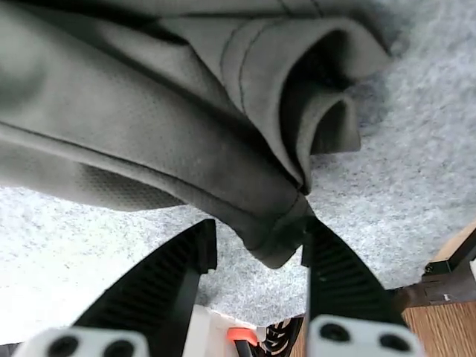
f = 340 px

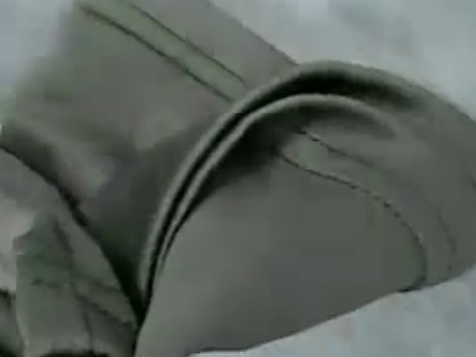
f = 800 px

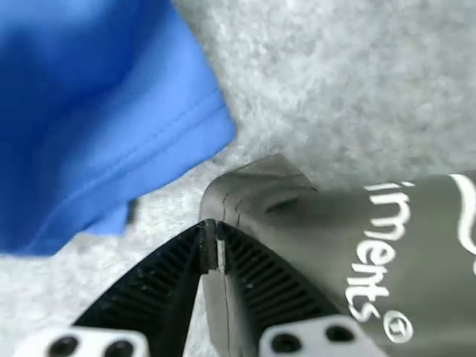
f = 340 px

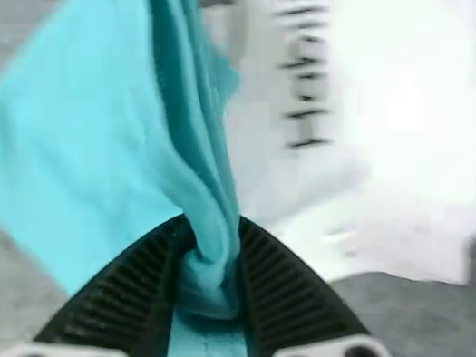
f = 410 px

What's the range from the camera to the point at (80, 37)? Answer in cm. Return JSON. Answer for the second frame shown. {"value_cm": 23.0}
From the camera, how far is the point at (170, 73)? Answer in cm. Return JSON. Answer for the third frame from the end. {"value_cm": 22.9}
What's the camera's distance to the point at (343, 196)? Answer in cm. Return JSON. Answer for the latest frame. {"value_cm": 20.6}
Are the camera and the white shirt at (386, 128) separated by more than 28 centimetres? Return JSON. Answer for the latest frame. {"value": false}
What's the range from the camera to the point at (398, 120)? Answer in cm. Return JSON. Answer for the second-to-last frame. {"value_cm": 13.3}
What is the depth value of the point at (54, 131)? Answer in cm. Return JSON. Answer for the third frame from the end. {"value_cm": 22.0}
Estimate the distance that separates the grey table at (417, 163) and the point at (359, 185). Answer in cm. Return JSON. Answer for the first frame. {"value_cm": 2.4}
